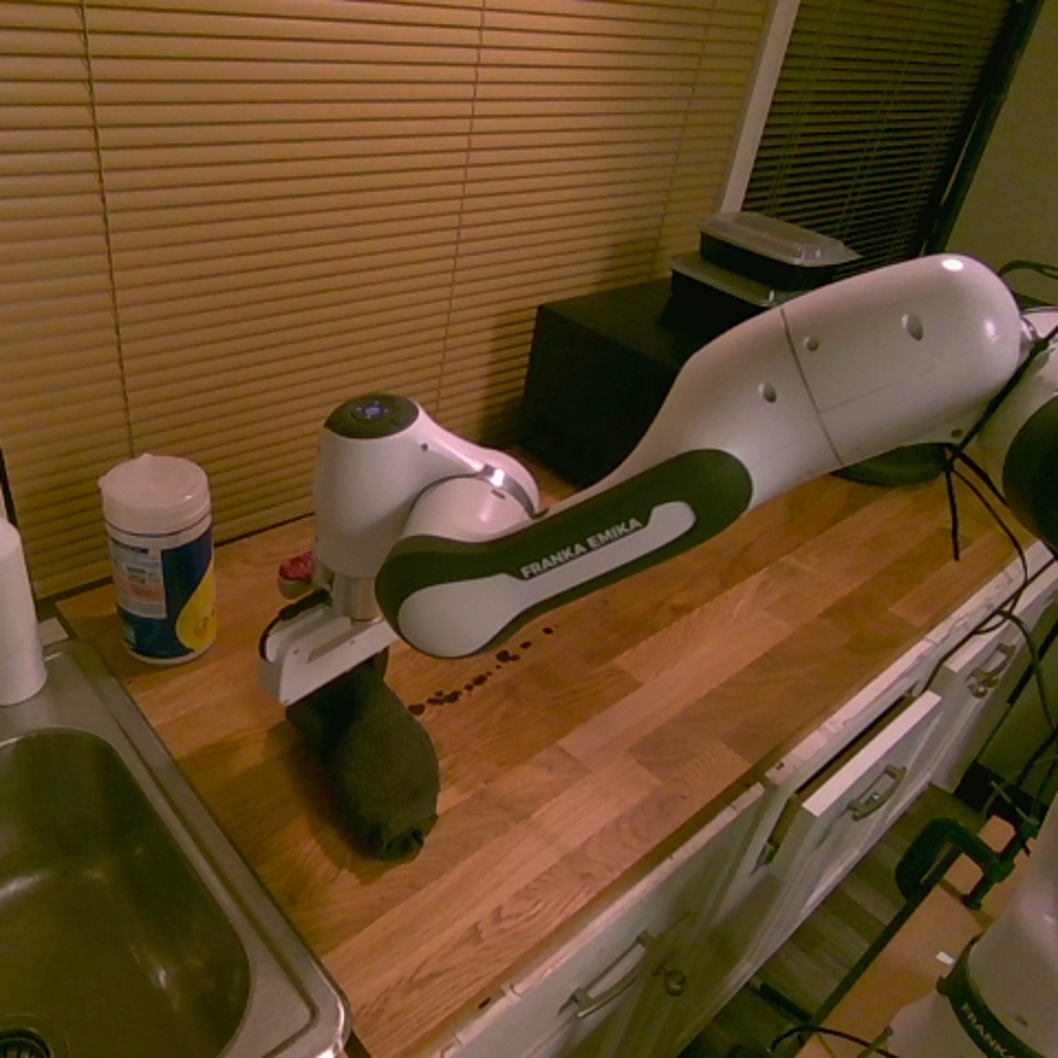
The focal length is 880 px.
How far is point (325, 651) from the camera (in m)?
0.75
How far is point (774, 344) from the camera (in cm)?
52.5
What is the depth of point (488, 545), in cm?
57.7
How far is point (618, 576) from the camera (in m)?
0.56
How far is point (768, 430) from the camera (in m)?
0.53
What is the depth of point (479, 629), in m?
0.59
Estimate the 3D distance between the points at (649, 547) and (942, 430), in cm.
18.6
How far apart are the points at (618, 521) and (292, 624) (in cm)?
30.0
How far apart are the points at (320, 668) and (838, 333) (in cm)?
47.1
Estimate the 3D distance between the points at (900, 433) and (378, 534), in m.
0.35
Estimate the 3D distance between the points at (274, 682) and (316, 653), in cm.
4.2
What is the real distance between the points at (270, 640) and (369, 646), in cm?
11.2
